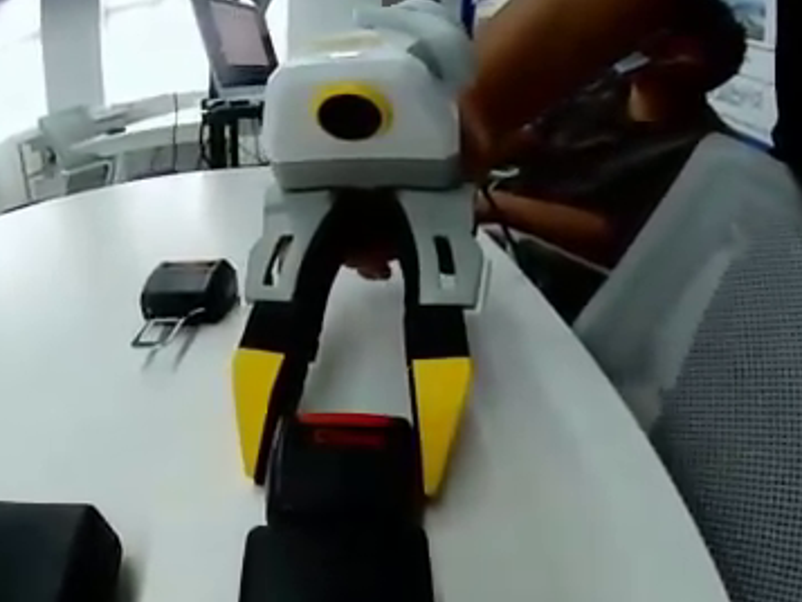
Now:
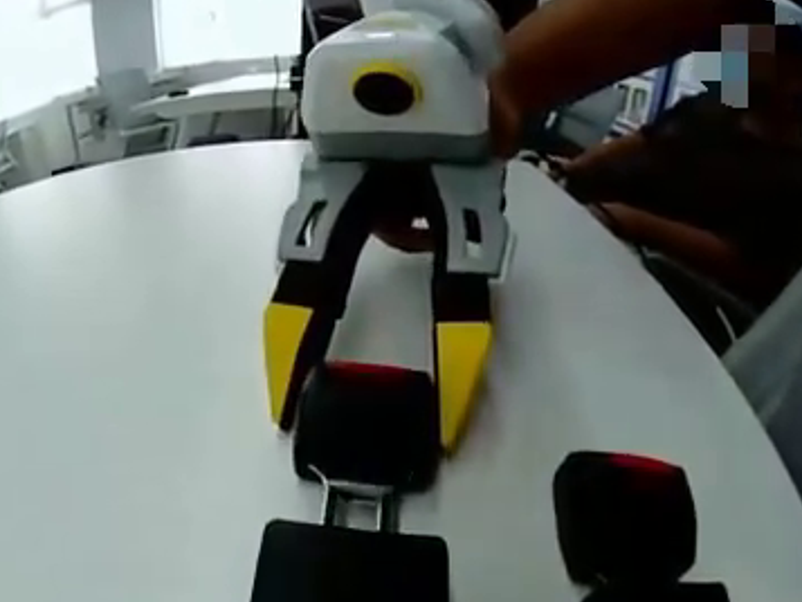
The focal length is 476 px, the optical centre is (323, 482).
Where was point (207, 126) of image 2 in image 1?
[147, 162]
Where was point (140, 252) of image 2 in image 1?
[15, 288]
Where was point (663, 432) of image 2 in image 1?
hidden
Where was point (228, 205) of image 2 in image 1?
[100, 239]
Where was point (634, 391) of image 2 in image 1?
hidden
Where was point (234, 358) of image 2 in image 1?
[50, 370]
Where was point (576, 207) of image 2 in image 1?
hidden
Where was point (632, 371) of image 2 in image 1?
hidden
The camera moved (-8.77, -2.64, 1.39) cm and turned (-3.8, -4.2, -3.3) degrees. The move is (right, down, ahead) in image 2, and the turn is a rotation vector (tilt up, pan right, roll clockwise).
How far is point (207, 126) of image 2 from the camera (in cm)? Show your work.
Same point in image 1: (147, 162)
Lens distortion: too large to triangulate
Depth ≈ 200.0 cm
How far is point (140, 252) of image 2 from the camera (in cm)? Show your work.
Same point in image 1: (15, 288)
Lens distortion: too large to triangulate
Depth ≈ 30.4 cm
